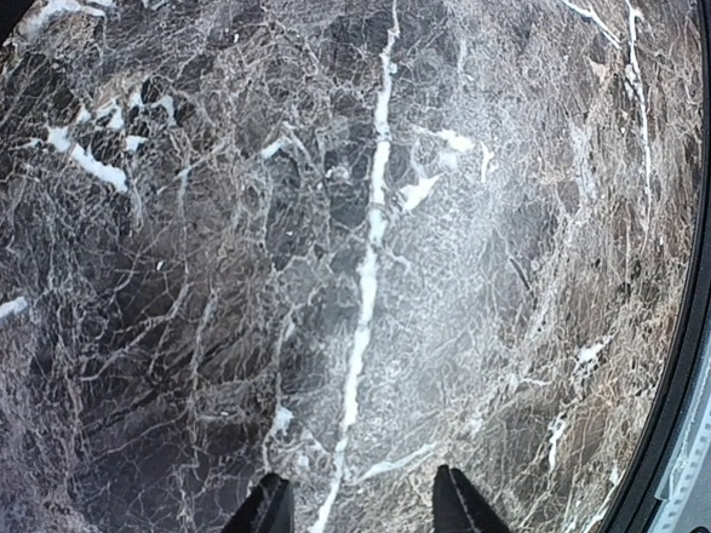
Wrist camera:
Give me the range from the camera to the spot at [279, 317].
roughly 0.139 meters
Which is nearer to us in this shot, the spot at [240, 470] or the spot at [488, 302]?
the spot at [240, 470]
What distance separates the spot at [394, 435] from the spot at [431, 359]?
roughly 0.033 meters
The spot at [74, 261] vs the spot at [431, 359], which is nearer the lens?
the spot at [74, 261]
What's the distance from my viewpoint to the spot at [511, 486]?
roughly 0.172 meters
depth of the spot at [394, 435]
roughly 0.153 meters
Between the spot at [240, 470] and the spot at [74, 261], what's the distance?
roughly 0.094 meters
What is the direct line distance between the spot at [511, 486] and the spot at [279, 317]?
roughly 0.138 meters
